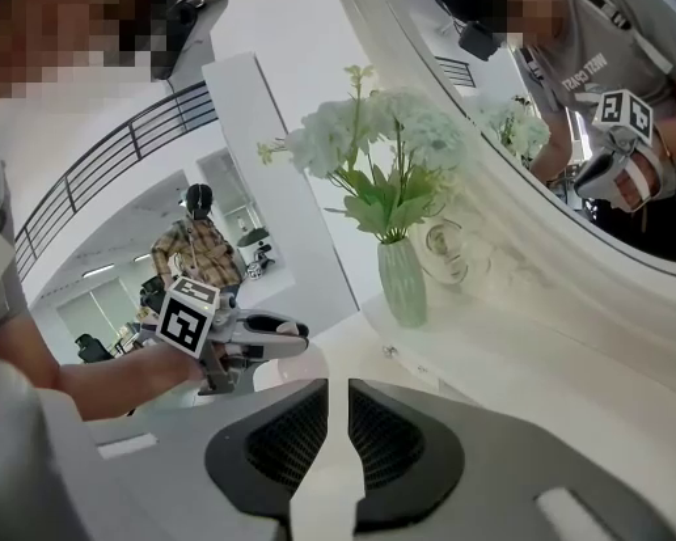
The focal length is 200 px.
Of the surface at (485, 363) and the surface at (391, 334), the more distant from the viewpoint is the surface at (391, 334).
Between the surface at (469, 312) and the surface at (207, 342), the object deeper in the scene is the surface at (469, 312).
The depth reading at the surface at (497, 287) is 9 in.
